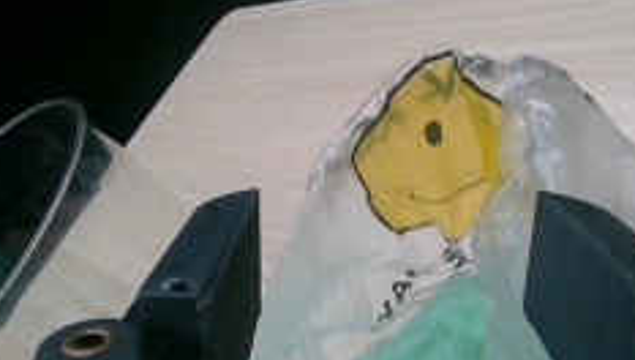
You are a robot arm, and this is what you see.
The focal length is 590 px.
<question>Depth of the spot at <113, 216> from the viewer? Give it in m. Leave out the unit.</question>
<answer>0.24</answer>
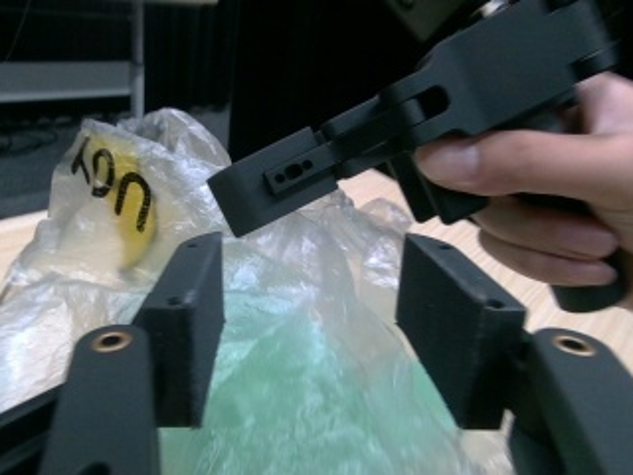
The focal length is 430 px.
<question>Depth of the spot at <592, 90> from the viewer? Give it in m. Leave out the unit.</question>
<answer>0.16</answer>
